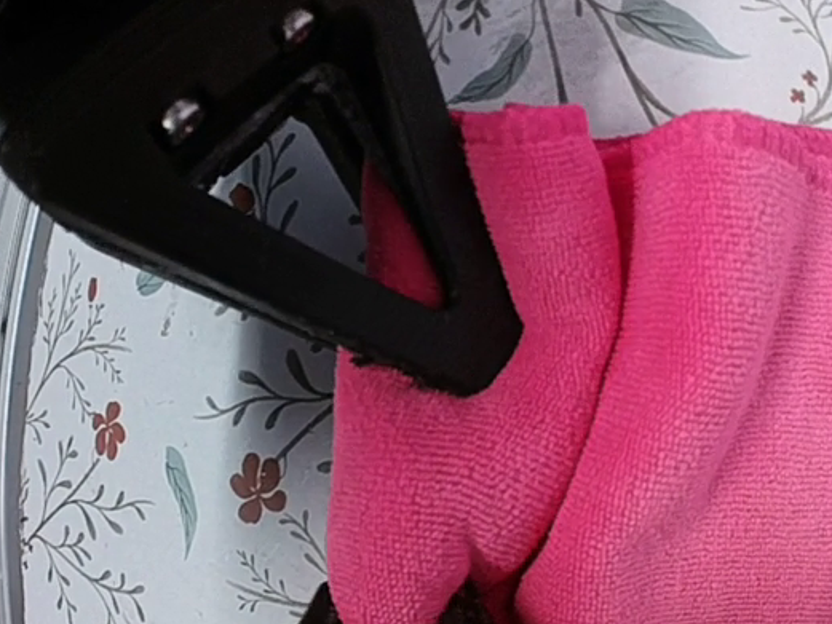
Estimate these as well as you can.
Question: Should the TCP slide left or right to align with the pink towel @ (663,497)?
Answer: right

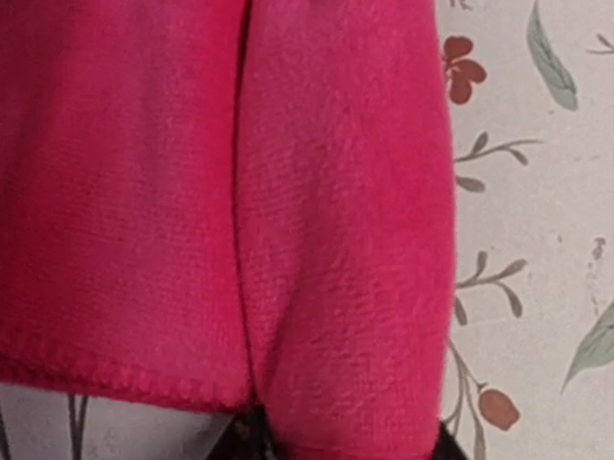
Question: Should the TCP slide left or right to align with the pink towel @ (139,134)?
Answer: left

